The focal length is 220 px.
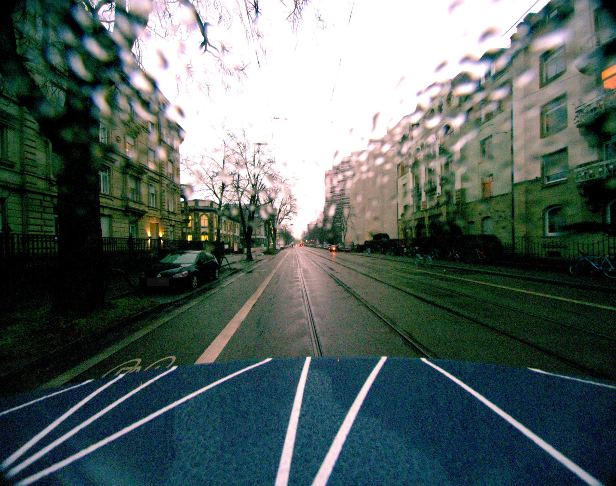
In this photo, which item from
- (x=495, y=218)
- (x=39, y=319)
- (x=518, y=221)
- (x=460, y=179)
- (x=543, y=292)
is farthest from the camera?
(x=460, y=179)

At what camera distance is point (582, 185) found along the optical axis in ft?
41.0

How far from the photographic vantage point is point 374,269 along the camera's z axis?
13525mm

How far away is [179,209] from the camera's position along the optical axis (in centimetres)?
2815

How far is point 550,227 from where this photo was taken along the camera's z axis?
51.1 feet

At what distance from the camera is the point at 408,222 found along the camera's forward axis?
30075 mm

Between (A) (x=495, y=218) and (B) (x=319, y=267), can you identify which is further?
(A) (x=495, y=218)

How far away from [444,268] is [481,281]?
13.7 feet

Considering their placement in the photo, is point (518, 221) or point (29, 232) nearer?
point (29, 232)

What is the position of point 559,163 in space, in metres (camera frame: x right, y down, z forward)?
(16.70, -5.25, 14.78)

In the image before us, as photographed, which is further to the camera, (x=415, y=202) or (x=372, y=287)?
(x=415, y=202)

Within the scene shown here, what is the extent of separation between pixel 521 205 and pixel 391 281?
15353 mm

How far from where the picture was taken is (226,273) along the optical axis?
13.3 m

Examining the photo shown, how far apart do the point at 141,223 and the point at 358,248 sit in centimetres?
3105

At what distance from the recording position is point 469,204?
72.4 feet

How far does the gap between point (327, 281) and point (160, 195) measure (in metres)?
23.6

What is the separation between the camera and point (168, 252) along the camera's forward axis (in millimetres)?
15595

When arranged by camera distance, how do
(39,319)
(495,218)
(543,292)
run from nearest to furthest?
1. (39,319)
2. (543,292)
3. (495,218)

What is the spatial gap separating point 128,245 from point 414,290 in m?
13.9

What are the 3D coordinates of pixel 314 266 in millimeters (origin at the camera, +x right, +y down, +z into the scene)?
(509, 1716, 16527)

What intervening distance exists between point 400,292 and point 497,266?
9.20m

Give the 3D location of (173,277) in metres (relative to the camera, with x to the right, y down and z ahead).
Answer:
(-4.58, 1.19, 7.63)

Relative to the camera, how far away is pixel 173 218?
26.9 m
